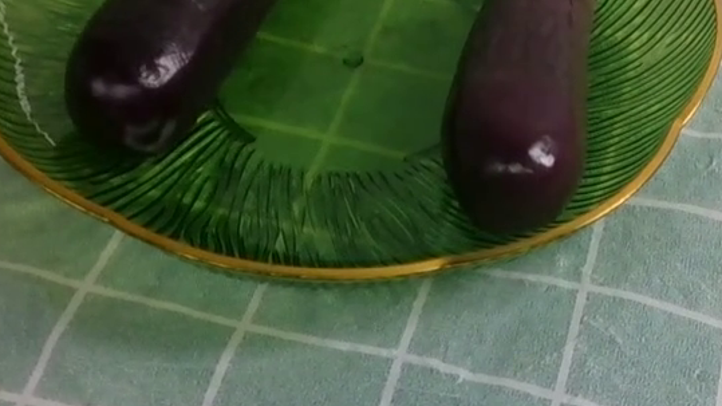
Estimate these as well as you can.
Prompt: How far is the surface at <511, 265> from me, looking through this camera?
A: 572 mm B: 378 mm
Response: B

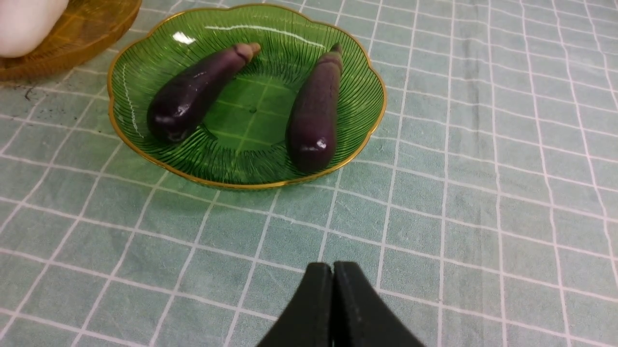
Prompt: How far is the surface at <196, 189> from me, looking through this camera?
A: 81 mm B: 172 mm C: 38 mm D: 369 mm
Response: D

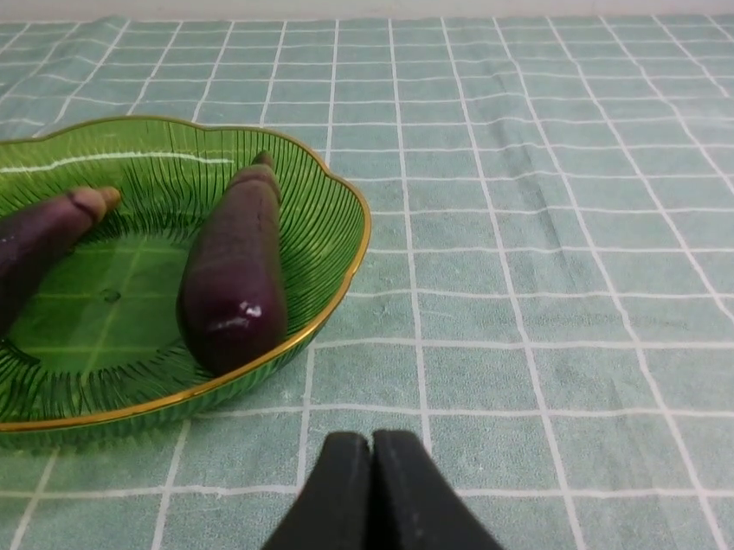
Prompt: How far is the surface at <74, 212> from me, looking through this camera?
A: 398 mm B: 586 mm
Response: A

